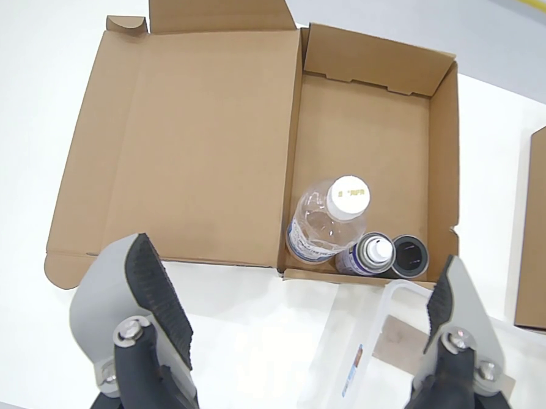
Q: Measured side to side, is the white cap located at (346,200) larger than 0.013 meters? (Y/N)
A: Y
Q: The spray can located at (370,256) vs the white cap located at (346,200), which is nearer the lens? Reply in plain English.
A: the white cap
